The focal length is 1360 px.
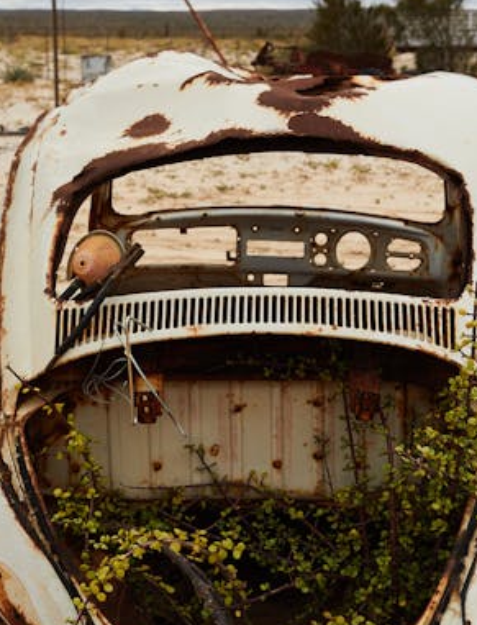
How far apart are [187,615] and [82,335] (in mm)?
877

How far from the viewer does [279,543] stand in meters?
4.33

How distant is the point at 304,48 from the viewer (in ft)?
89.2

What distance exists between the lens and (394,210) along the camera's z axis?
41.8ft

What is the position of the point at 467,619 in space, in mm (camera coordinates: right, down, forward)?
(585, 781, 3433)

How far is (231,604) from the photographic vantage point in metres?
3.83

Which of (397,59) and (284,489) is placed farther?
(397,59)

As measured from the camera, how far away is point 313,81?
4.80 meters

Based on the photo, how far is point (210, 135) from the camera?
4418 millimetres

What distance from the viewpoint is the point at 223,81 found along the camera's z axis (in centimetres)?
468

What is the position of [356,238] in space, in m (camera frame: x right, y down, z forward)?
(0.99, -0.62, 11.47)

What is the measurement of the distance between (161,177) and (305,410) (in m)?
10.4

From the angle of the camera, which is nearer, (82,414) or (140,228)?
(82,414)

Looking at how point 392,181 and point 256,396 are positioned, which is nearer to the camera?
point 256,396

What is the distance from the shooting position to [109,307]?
13.3ft

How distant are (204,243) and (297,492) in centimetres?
707

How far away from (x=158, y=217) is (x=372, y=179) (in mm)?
9201

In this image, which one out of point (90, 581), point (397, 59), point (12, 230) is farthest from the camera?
point (397, 59)

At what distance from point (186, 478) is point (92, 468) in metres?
0.57

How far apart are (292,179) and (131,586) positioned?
10743 mm

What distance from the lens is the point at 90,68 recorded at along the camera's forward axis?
22464 millimetres

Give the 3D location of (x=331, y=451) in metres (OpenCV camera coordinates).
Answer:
(0.31, 0.46, 4.46)

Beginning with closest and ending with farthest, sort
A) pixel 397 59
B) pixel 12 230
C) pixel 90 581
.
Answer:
pixel 90 581 → pixel 12 230 → pixel 397 59
